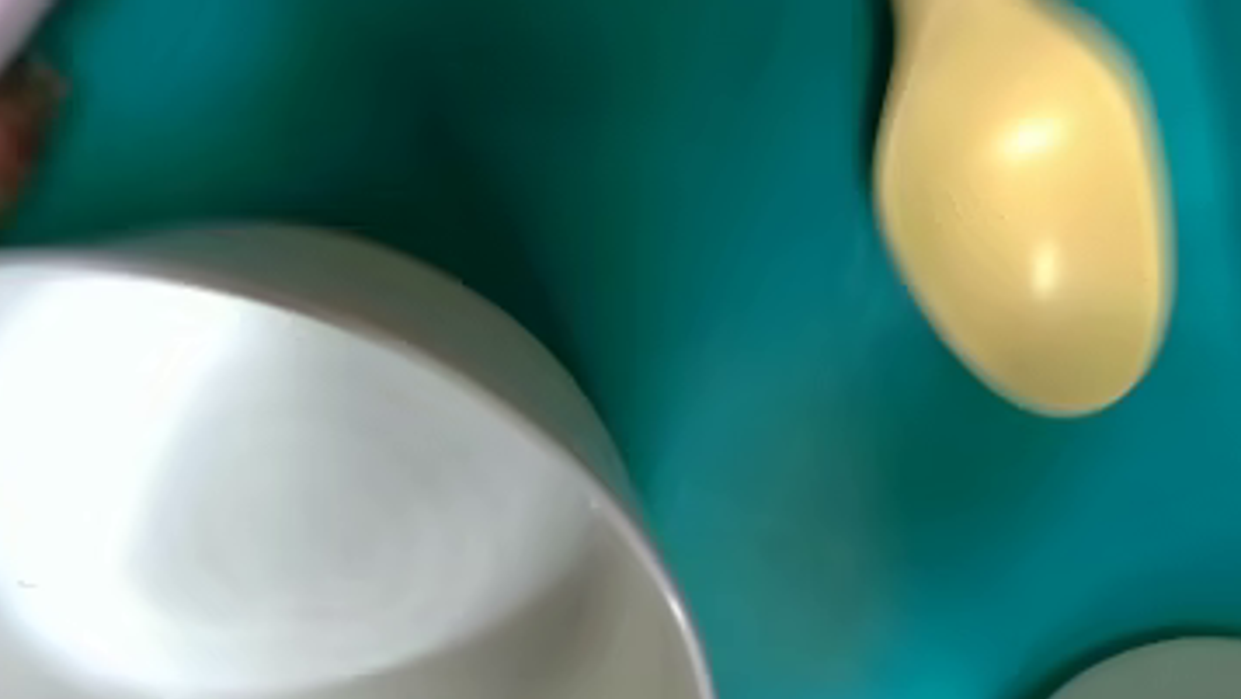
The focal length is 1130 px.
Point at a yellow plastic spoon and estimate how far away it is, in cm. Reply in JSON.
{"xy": [1020, 168], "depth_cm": 13.4}
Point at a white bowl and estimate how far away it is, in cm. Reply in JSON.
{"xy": [116, 530], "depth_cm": 15.6}
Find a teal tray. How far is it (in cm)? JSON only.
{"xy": [471, 22], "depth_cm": 13.6}
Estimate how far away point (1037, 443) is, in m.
0.16
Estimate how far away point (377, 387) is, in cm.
15.1
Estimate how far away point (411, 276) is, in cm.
14.4
